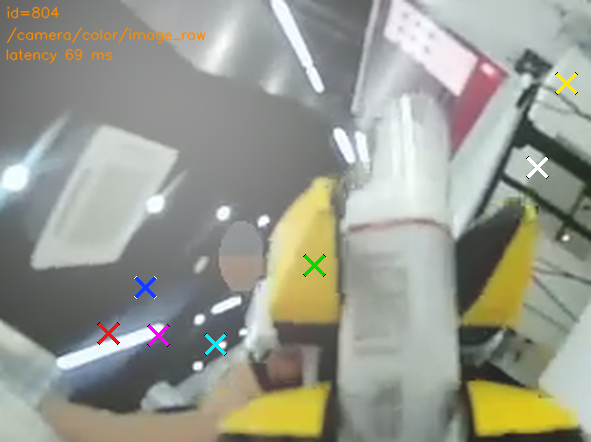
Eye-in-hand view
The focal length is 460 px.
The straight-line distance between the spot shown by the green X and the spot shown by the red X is 487 centimeters.
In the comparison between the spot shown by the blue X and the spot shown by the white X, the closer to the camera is the spot shown by the white X.
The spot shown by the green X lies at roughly 12 centimeters from the camera.
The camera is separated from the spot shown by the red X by 441 centimeters.
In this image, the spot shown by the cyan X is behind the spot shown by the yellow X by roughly 440 centimeters.
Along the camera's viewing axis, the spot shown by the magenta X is 536 centimeters out.
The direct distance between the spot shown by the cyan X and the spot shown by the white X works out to 524 centimeters.
